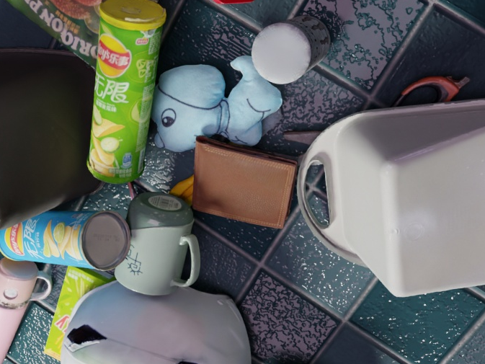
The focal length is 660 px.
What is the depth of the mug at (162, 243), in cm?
80.9
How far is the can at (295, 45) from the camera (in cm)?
68.8
